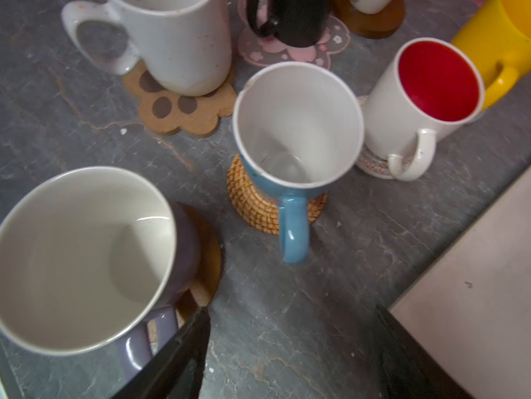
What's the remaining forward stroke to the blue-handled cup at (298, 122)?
5.5 inches
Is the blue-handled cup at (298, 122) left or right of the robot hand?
right
